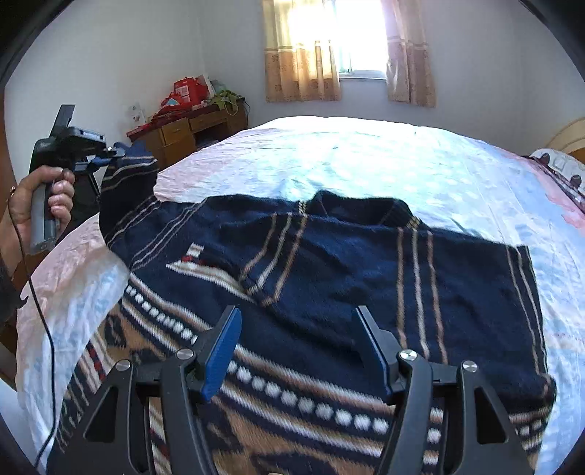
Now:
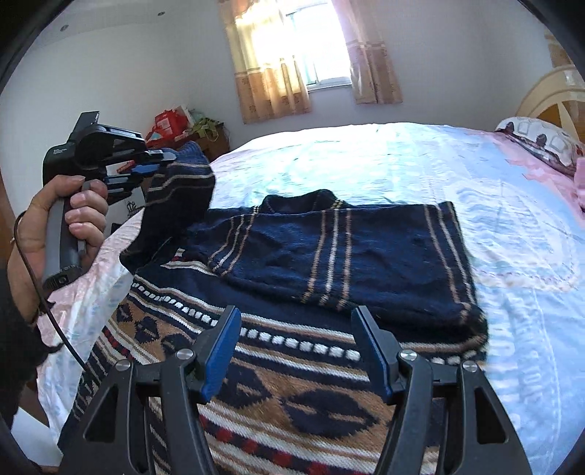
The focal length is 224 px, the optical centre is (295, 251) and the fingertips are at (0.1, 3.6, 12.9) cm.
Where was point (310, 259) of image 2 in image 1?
[392, 299]
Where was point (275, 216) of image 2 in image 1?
[335, 223]
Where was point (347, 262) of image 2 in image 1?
[437, 311]
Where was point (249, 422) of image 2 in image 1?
out of view
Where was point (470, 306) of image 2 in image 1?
[550, 379]
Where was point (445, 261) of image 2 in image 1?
[529, 323]
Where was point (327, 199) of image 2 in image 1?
[403, 214]
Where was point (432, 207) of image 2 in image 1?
[512, 249]
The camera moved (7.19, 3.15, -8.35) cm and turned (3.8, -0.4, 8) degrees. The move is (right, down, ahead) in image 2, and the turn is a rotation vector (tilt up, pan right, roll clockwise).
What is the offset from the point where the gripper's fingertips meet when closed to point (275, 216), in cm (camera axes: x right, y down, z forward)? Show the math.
In image 1: (335, 223)
Lens distortion: small
With the camera's turn undone = (335, 223) rotated by (-3.8, 0.4, -8) degrees = (333, 233)
Parallax in x = 333 - 275 = 58 px
Pixels from centre = 333 - 295 = 38 px
Depth = (focal length · move right - pixels from centre · move ahead) / parallax = (224 · 7.19 - 38 · (-8.35)) / 58 = (1610.56 - (-317.3)) / 58 = 1927.86 / 58 = 33.2 cm
Right of the camera = (x - centre x) · depth / focal length = (275 - 295) · 33.2 / 224 = -3.0 cm
Down from the camera = (y - centre y) · depth / focal length = (216 - 251) · 33.2 / 224 = -5.2 cm
Offset = (right, down, depth) - fingertips = (-3.0, -5.2, 33.2) - (0.1, 3.6, 12.9) = (-3.1, -8.8, 20.3) cm
Would the fingertips close on that exact spot? no
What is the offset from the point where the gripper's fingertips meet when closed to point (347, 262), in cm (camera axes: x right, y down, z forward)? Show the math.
In image 1: (437, 311)
Lens distortion: too large to triangulate
Estimated depth ≈ 23.6 cm
Right of the camera = (x - centre x) · depth / focal length = (347 - 295) · 23.6 / 224 = 5.5 cm
Down from the camera = (y - centre y) · depth / focal length = (262 - 251) · 23.6 / 224 = 1.2 cm
Offset = (right, down, depth) - fingertips = (5.5, 1.2, 23.6) - (0.1, 3.6, 12.9) = (5.4, -2.4, 10.7) cm
Would the fingertips close on that exact spot? no
